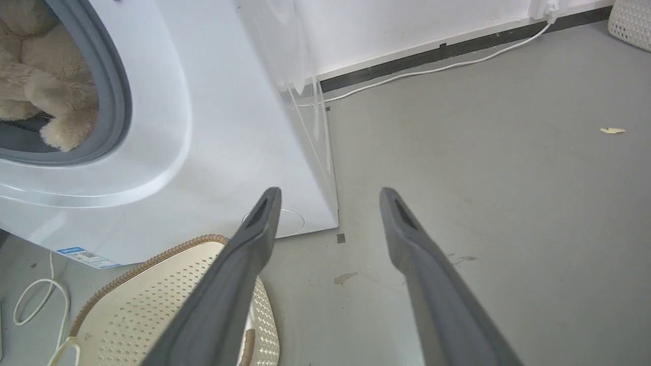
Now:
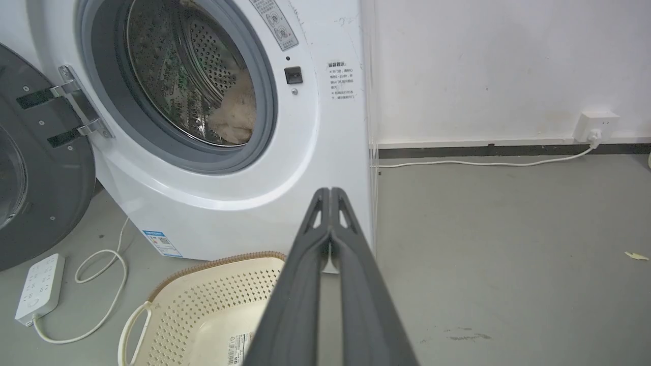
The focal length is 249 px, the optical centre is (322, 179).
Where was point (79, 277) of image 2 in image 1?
[19, 319]
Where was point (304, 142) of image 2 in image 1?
[174, 78]
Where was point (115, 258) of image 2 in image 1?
[52, 286]
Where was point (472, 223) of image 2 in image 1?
[436, 138]
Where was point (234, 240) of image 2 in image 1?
[162, 233]
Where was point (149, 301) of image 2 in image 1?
[72, 335]
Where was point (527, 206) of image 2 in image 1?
[491, 104]
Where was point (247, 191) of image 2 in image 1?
[142, 171]
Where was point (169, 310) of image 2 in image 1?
[108, 334]
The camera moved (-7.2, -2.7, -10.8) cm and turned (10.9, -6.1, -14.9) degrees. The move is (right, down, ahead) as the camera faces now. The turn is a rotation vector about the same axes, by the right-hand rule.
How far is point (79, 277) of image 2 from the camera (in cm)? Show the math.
Same point in image 1: (19, 319)
Lens distortion: too large to triangulate
Depth by eye ~ 73.9 cm
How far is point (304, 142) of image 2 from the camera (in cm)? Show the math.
Same point in image 1: (174, 78)
Lens distortion: small
Without the rotation = (174, 78) rotated by (-10.9, 6.1, 14.9) degrees = (237, 106)
Parallax in x = 237 - 304 = -67 px
Pixels from centre = 237 - 322 = -85 px
Depth = (focal length * move right - pixels from centre * move ahead) / parallax = (249 * (-7.2) - (-85) * (-10.8)) / (-67) = (-1792.8 - 918) / (-67) = -2710.8 / (-67) = 40.5 cm
